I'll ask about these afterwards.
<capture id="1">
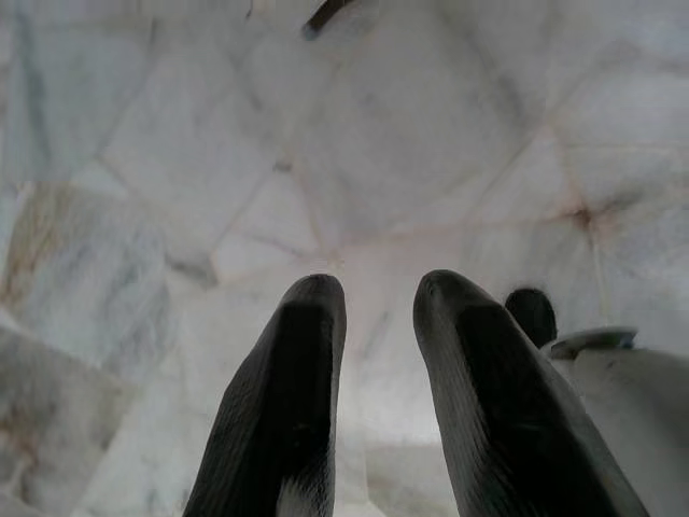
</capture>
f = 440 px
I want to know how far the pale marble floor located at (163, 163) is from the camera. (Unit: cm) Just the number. 81.9
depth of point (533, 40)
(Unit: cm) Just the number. 63.1
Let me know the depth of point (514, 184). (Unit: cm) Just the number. 63.3
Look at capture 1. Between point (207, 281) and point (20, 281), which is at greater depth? point (20, 281)
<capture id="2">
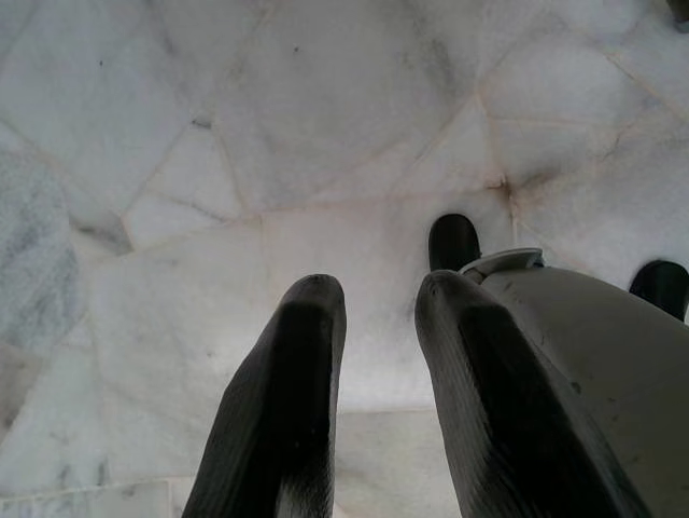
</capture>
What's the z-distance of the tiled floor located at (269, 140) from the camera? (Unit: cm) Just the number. 65.5
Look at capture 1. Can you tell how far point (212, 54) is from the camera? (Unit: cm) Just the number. 80.8
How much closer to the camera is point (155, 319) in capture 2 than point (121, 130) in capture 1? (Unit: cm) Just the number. 13.9
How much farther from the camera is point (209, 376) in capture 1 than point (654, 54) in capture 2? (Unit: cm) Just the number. 17.4
